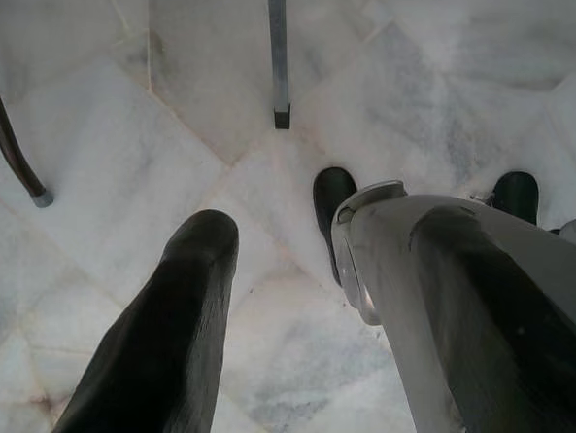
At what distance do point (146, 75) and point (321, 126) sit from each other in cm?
26.9

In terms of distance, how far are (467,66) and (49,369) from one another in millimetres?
797

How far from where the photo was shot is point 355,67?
1.882 ft

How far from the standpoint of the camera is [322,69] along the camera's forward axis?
1.882 feet

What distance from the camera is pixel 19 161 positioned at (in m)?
0.538

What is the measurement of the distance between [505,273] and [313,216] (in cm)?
52.5

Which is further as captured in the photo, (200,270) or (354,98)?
(354,98)

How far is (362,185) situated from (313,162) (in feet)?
0.271

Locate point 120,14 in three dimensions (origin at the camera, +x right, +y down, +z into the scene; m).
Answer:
(-0.242, -0.293, 0.566)

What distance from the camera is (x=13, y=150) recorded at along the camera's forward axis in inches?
20.60

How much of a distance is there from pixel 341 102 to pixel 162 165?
283 mm

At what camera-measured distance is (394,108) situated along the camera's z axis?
0.579 m

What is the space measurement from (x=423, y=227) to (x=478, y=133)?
1.839ft

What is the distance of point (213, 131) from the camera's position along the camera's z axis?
1.910 ft

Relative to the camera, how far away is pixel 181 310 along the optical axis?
64 mm

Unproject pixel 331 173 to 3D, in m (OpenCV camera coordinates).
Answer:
(0.065, -0.063, 0.584)

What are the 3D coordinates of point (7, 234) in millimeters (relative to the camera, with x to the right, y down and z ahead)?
(-429, 27, 599)

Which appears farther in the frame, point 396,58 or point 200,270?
point 396,58

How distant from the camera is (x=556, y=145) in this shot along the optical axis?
58.1cm

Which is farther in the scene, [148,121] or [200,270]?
[148,121]

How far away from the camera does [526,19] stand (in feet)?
1.857
